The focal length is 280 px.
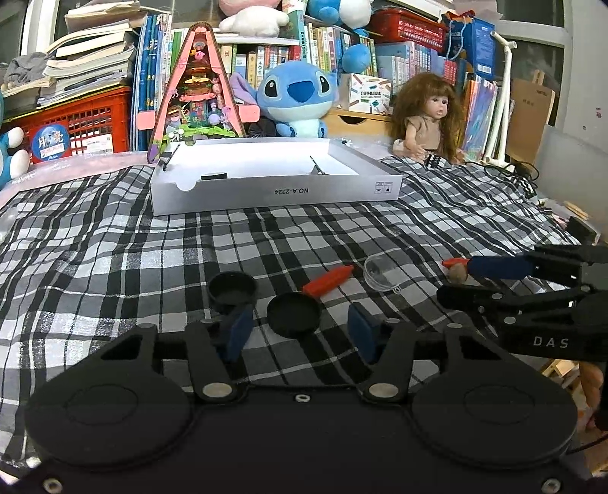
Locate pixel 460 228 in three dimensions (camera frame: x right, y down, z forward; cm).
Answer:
(19.4, -1.3, 30.9)

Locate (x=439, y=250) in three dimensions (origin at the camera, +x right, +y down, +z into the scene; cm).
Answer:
(13.7, 1.1, 26.1)

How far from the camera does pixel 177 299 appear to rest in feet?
0.574

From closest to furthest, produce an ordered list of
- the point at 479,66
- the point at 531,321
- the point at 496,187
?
the point at 531,321
the point at 496,187
the point at 479,66

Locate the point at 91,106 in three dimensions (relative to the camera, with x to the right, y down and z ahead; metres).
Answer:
(-0.409, -0.257, 0.393)

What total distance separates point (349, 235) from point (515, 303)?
0.166 metres

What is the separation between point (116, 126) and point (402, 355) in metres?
0.592

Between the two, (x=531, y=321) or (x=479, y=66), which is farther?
(x=479, y=66)

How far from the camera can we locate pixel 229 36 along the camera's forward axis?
47.2 cm

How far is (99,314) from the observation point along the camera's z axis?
5.66 inches

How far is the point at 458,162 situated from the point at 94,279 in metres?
0.718

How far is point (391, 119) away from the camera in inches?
25.84

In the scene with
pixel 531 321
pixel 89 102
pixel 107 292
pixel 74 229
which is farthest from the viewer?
pixel 89 102

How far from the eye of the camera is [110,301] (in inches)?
6.21

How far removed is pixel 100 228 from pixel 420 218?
1.152 feet

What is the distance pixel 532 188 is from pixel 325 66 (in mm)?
563

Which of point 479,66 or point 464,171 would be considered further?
point 479,66

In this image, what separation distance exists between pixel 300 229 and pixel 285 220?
2.4 cm

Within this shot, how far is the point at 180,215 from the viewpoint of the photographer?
270 millimetres

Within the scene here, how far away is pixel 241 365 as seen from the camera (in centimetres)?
13.7

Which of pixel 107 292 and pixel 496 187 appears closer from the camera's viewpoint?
pixel 107 292

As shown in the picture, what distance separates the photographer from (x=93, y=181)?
0.337 m

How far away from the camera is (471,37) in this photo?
1.922 feet
